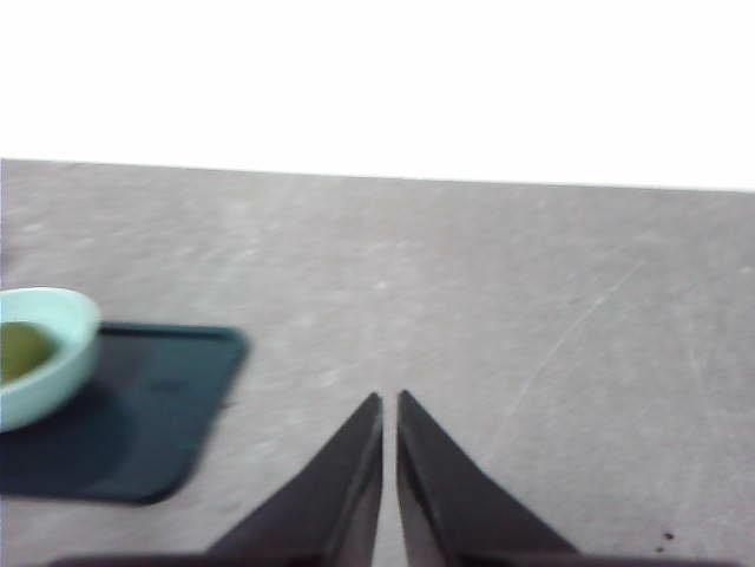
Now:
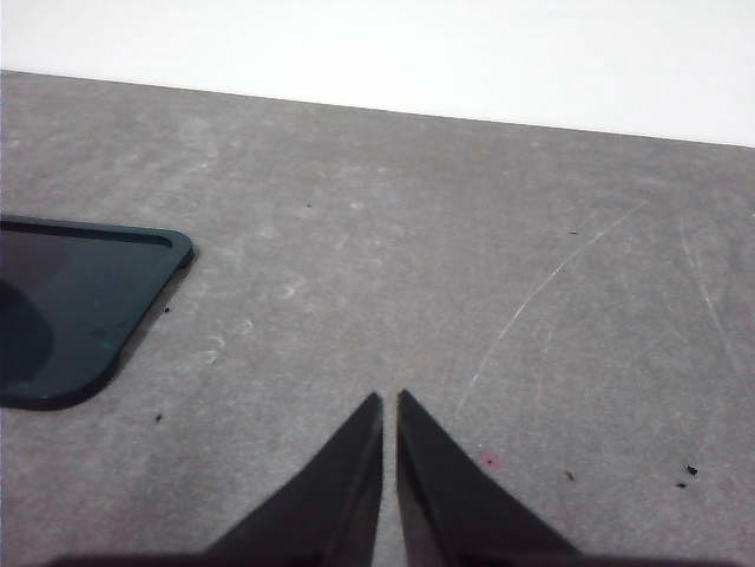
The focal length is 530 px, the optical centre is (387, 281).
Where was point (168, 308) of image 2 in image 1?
[229, 404]
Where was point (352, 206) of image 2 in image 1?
[379, 285]
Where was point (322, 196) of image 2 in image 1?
[351, 278]
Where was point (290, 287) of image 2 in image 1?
[330, 375]
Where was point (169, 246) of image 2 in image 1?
[225, 341]
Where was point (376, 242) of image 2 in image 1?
[400, 323]
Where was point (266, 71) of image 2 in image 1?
[294, 150]
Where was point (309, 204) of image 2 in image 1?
[340, 288]
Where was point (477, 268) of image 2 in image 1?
[488, 345]
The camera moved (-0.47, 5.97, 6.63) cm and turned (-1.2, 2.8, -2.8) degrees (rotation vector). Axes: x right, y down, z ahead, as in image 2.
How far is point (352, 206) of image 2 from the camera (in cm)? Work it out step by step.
Match in image 1: (379, 285)
Lens distortion: small
With the camera's turn undone = (379, 285) rotated by (1.2, -2.8, 2.8) degrees = (353, 273)
Shift in y = 273 - 206 = 67 px
Pixels from centre = 273 - 281 = -8 px
Depth = (focal length × move down - pixels from centre × move ahead) / shift = (530 × 5.97 - (-8) × 6.63) / 67 = (3164.1 - (-53.04)) / 67 = 3217.14 / 67 = 48.0 cm
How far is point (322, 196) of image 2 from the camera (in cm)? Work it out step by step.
Match in image 1: (351, 278)
Lens distortion: small
With the camera's turn undone = (351, 278) rotated by (1.2, -2.8, 2.8) degrees = (325, 264)
Shift in y = 264 - 196 = 68 px
Pixels from centre = 264 - 281 = -17 px
Depth = (focal length × move down - pixels from centre × move ahead) / shift = (530 × 5.97 - (-17) × 6.63) / 68 = (3164.1 - (-112.71)) / 68 = 3276.81 / 68 = 48.2 cm
